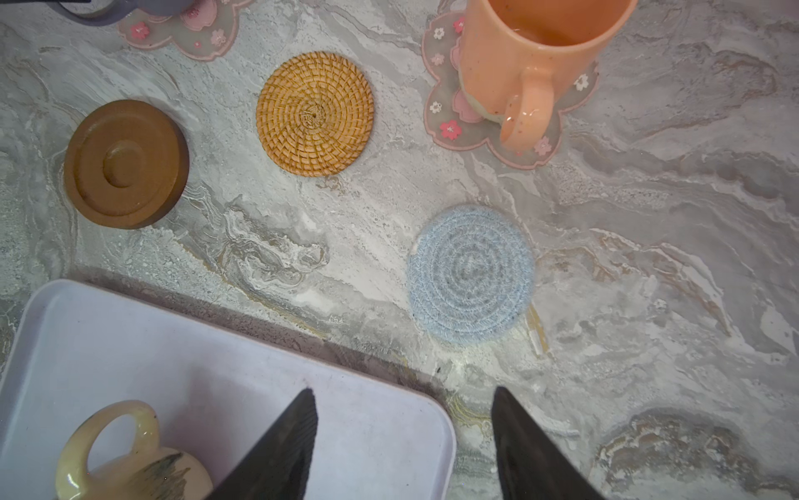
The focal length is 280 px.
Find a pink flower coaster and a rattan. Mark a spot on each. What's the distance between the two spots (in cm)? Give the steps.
Pink flower coaster: pixel (203, 28), depth ≈ 26.8 cm
Rattan: pixel (314, 111), depth ≈ 25.2 cm
Gap across the image ≈ 13.8 cm
Depth gap = 26.8 - 25.2 = 1.6 cm
Straight-line distance = √(gap across the image² + depth gap²) = √(13.8² + 1.6²) = 13.9 cm
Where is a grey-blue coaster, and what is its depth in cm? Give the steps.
Pixel: (470, 261)
Edge pixels: (407, 274), (533, 274)
Size in the image = 533 - 407 = 126 px
Real size ≈ 10.3 cm
Depth = focal length × real size / size in the image = 280 × 10.3 / 126 = 22.9 cm
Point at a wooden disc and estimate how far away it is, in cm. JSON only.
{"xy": [126, 162], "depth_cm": 25.6}
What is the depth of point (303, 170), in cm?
24.8
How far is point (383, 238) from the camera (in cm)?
24.6
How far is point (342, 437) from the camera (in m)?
0.232
